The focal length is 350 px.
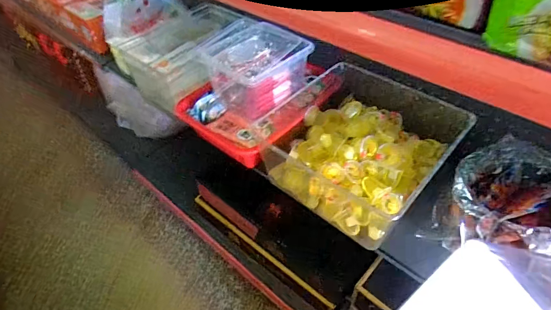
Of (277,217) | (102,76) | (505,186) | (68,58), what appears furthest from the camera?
(68,58)

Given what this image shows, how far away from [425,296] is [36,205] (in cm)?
175.7

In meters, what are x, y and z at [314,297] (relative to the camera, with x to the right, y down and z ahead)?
(0.100, 0.367, 0.910)

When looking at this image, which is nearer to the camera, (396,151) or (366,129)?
(396,151)

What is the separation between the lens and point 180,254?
1268 millimetres

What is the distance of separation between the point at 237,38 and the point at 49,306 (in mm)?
1071

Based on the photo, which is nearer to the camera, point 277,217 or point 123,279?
point 277,217

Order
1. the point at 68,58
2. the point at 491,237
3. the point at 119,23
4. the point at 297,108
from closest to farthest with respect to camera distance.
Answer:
the point at 491,237 < the point at 297,108 < the point at 119,23 < the point at 68,58

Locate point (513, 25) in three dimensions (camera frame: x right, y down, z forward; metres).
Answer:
(0.193, -0.105, 0.285)

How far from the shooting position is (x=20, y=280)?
4.053ft

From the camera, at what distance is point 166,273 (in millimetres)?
1232

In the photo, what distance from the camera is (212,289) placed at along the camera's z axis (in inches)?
45.79

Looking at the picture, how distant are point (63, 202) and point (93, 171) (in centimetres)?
18.3

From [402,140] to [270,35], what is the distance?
0.385 meters

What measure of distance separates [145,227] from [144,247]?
0.254ft

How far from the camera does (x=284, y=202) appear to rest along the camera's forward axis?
0.957m

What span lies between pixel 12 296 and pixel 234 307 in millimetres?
755

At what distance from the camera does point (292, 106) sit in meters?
0.808

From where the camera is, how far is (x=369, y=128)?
72.1 cm

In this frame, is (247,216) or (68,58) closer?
(247,216)

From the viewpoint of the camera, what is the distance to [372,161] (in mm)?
673

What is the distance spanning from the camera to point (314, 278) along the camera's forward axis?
912 millimetres

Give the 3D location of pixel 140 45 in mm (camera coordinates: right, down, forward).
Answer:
(-378, -307, 988)
